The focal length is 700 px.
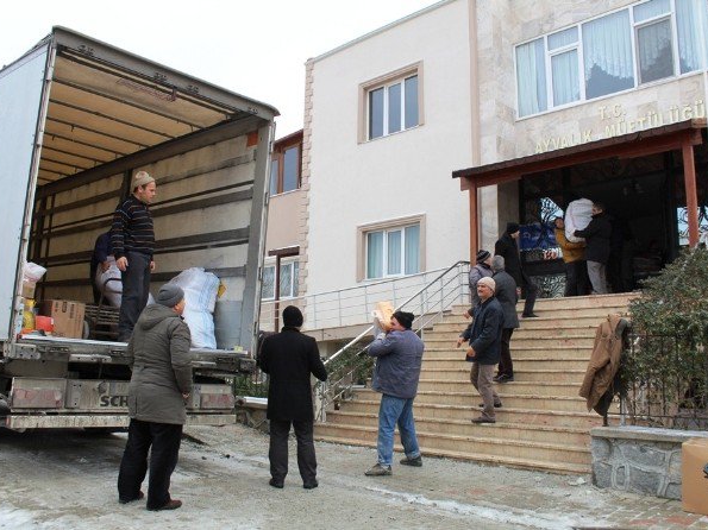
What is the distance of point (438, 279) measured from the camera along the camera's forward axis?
12699mm

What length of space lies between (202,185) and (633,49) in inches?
322

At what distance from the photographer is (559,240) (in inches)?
473

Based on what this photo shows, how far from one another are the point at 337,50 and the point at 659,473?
13.2 m

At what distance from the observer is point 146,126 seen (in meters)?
8.53

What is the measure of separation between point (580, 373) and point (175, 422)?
216 inches

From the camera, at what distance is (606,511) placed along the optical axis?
5486 mm

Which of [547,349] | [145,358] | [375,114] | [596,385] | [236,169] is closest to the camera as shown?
[145,358]

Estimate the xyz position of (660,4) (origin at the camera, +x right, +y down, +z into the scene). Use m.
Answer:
(5.24, -4.46, 11.99)

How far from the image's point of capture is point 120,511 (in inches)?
201

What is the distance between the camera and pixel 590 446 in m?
6.58

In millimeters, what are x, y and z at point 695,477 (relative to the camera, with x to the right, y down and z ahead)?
(2578, 1604, 5304)

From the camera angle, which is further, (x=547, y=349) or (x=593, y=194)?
(x=593, y=194)

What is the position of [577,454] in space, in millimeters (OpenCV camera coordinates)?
(2239, 1900, 7014)

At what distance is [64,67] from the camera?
6670 millimetres

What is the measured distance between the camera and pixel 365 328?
1357 cm

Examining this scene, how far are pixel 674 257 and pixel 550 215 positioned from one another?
241 centimetres

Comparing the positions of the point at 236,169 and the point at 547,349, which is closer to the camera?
the point at 236,169

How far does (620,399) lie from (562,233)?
588 centimetres

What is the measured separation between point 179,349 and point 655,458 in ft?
13.2

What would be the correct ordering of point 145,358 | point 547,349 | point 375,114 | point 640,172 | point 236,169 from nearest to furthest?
point 145,358 → point 236,169 → point 547,349 → point 640,172 → point 375,114

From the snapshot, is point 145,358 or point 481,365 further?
point 481,365

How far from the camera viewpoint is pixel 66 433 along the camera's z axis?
29.1ft
